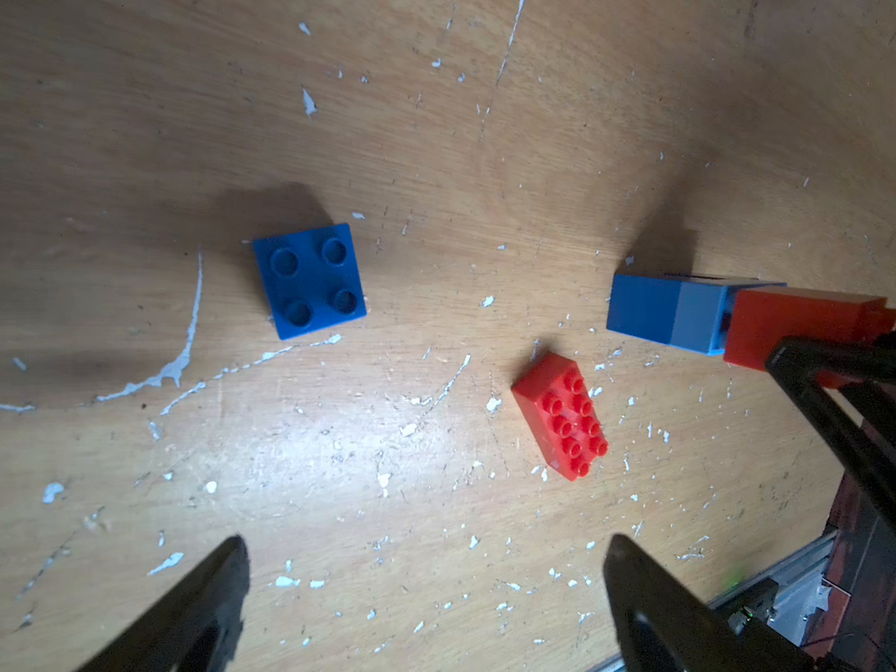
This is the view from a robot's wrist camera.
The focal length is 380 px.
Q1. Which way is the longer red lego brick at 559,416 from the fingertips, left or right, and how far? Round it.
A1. Looks like 8cm right.

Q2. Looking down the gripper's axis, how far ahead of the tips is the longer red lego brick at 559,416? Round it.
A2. Approximately 10cm.

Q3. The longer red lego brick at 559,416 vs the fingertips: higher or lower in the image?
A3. The longer red lego brick at 559,416 is higher in the image.

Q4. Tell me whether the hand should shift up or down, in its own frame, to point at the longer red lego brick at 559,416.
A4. Move down.

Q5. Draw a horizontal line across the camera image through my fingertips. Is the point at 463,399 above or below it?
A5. The point at 463,399 appears above the fingertips in the camera image.

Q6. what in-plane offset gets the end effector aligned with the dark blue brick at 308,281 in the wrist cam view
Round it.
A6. Translate 4cm left and 5cm up.

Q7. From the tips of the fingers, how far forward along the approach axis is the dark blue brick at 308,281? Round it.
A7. I'd say 6cm.

